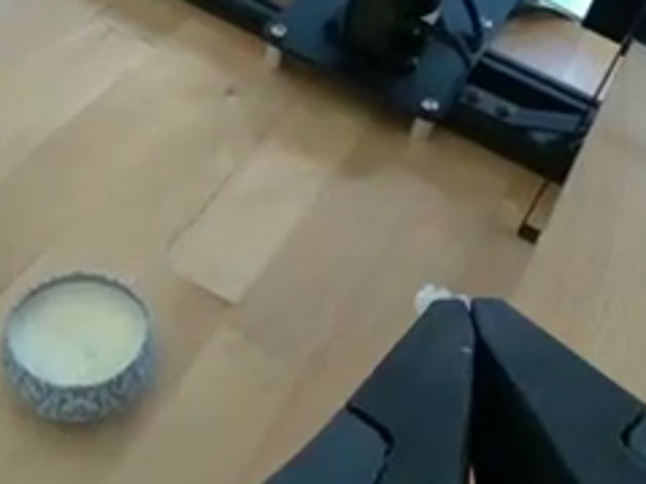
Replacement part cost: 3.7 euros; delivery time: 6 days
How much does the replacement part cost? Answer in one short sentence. The replacement part costs 3.7 euros.
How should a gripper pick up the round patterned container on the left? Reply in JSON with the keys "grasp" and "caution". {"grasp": "close the jaws gently on opposite sides of the outer wall", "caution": "keep it level and avoid pressing into the pale filling"}
how wide is the blue-patterned cup at (79, 342), more than 0.029 meters? (yes/no) Yes.
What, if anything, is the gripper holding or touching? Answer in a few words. Possibly a small white object at its tips
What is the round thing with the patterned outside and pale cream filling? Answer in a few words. Probably a candle in a tin
